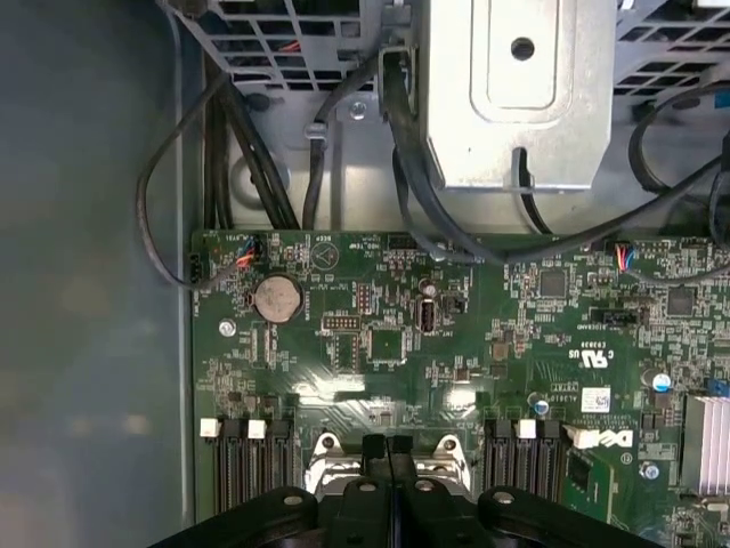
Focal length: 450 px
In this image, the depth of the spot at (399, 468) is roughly 5.1 inches.
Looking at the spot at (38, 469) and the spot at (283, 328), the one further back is the spot at (283, 328).
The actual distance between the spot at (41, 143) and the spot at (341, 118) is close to 5.1 inches.
